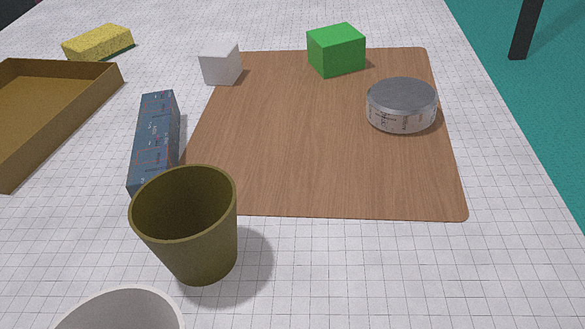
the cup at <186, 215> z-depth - 0.388 m
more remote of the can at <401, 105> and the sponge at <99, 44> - the sponge
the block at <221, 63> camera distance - 0.593 m
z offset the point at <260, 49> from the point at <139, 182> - 0.294 m
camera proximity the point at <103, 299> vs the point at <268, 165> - the point at <103, 299>
